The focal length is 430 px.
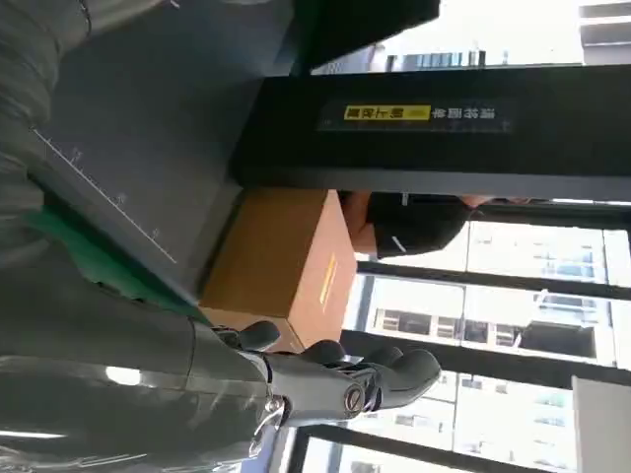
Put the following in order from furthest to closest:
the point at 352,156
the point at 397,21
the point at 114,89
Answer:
the point at 397,21, the point at 352,156, the point at 114,89

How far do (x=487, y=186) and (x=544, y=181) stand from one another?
52 millimetres

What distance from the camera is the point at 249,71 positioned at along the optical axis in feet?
1.728

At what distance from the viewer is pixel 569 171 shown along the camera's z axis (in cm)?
38.5

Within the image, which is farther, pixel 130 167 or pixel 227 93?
pixel 227 93

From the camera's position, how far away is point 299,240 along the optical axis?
51.9 centimetres

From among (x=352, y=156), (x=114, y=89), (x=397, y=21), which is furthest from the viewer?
(x=397, y=21)

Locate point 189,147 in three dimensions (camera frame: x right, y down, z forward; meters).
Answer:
(-0.124, -0.088, 0.425)

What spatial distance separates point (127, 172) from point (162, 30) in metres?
0.129

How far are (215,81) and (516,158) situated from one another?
0.317 m

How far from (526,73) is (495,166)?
5.10 inches

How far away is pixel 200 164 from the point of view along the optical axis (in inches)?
17.56

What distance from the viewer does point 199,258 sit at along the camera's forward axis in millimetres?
469

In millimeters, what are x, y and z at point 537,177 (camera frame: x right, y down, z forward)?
(210, -55, 395)

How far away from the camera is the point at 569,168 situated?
0.387 meters

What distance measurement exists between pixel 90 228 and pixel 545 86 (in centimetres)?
45.4

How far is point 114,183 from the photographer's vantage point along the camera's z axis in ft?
1.104

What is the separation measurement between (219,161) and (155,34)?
150 millimetres

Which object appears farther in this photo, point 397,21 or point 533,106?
point 397,21

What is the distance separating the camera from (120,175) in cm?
34.2

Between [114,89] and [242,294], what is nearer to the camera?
[114,89]

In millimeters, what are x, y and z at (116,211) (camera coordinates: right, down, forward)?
(-157, -20, 342)

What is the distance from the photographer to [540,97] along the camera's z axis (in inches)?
17.07
